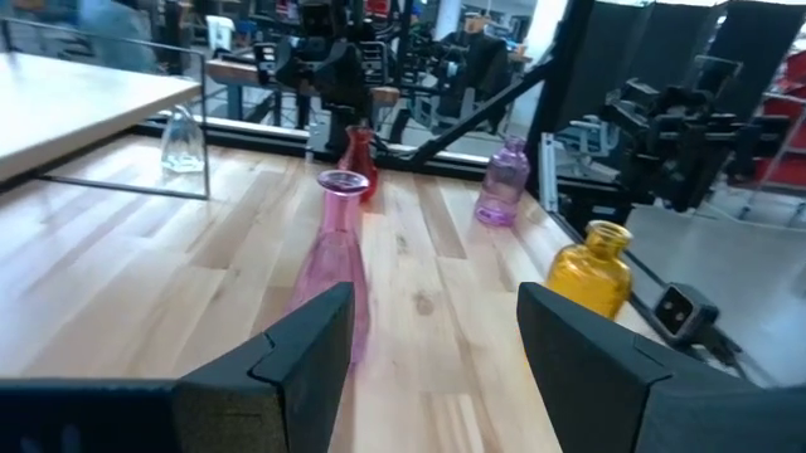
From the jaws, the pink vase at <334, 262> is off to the left as seen in the photo.
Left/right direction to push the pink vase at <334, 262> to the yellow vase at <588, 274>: right.
